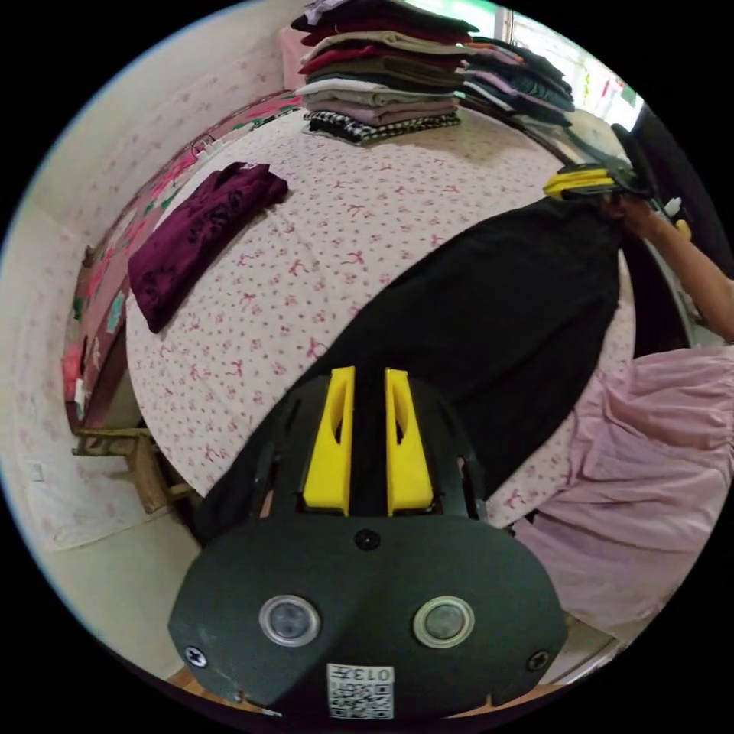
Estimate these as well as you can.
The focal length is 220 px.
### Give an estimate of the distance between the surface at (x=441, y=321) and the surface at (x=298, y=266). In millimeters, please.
The distance is about 277mm.

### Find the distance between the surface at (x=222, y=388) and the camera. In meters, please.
The camera is 0.350m from the surface at (x=222, y=388).

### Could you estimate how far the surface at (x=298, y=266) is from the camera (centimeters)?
Approximately 36.4cm.

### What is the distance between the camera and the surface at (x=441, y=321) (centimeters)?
Approximately 31.0cm.

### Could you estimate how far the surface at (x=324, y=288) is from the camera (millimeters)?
Around 352mm.

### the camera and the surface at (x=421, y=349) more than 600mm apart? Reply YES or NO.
NO

